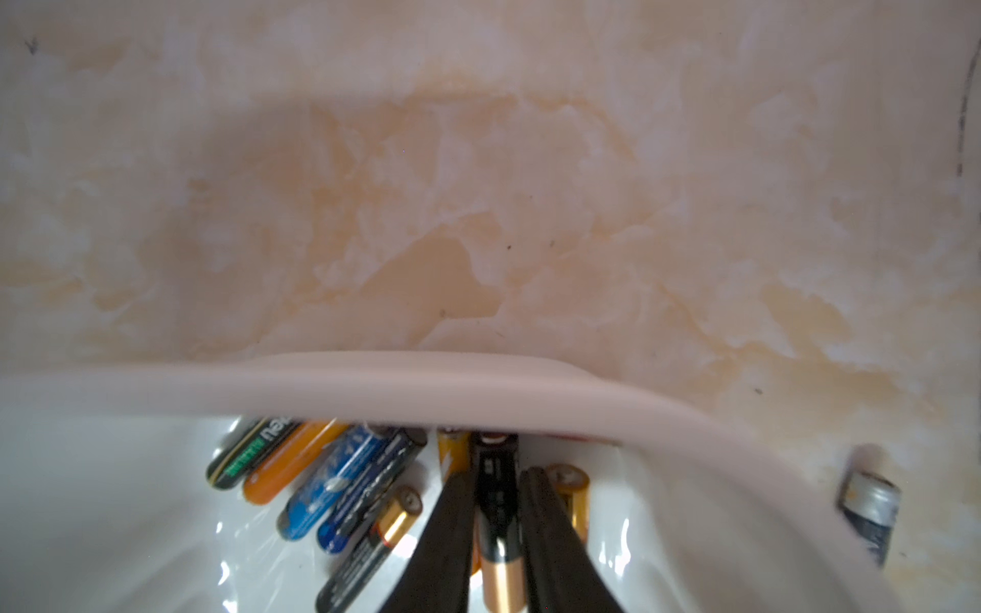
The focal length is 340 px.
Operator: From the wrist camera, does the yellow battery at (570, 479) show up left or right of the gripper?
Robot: Right
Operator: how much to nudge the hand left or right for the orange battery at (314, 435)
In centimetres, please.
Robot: Left: 5 cm
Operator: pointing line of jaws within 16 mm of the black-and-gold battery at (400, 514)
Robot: No
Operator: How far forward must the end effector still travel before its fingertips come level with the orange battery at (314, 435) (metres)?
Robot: 0.01 m
